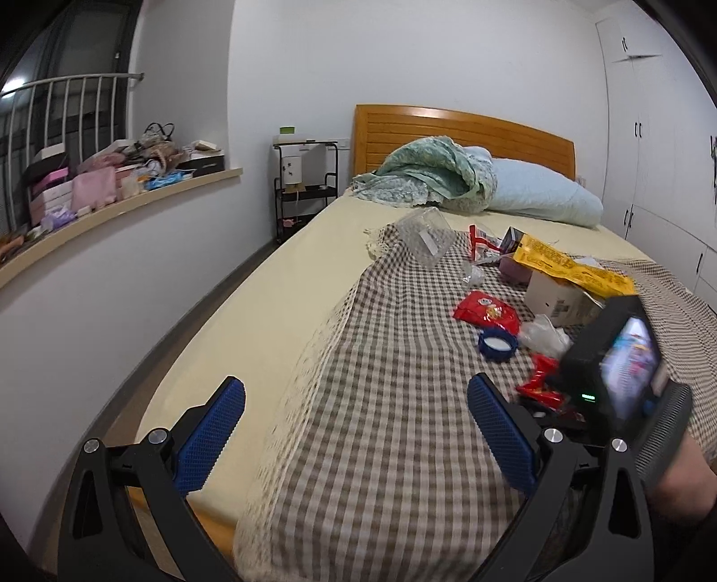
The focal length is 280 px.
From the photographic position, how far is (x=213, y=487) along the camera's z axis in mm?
168

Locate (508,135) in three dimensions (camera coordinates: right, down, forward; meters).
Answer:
(1.116, -1.204, 1.510)

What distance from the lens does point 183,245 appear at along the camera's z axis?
999mm

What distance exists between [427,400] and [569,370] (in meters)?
0.157

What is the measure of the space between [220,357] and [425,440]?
0.251m

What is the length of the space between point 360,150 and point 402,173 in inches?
32.10

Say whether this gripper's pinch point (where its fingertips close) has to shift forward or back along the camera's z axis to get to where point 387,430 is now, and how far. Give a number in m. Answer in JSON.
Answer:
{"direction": "forward", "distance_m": 0.088}

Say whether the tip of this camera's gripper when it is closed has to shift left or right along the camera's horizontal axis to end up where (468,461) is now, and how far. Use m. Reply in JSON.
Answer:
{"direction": "right", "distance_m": 0.094}

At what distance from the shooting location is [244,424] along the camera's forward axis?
8.92 inches

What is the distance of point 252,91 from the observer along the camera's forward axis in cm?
121.2

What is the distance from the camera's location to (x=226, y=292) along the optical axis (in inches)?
53.69

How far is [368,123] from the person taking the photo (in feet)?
5.301

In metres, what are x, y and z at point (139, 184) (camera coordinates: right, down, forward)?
(-0.774, -0.419, 0.696)

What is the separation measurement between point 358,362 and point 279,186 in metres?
1.770

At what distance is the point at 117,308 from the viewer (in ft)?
2.212

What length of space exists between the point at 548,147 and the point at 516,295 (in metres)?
1.974

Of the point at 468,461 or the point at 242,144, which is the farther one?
the point at 242,144

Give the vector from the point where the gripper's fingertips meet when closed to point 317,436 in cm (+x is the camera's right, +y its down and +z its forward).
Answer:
(-3.2, 7.8, 8.0)

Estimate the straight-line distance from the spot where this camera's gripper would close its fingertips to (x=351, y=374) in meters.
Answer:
0.151

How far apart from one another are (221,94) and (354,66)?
1009 millimetres

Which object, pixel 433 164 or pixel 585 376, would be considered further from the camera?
pixel 433 164

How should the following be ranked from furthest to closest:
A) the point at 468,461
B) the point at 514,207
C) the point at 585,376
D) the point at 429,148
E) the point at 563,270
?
the point at 514,207
the point at 429,148
the point at 563,270
the point at 468,461
the point at 585,376

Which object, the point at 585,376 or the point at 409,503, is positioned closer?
the point at 585,376

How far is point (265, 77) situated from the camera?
4.233ft

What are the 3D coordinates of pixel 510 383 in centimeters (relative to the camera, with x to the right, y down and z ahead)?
(16.9, 9.0, 25.9)

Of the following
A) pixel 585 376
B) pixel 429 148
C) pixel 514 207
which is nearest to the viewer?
pixel 585 376

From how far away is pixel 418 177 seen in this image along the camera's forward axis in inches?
40.70
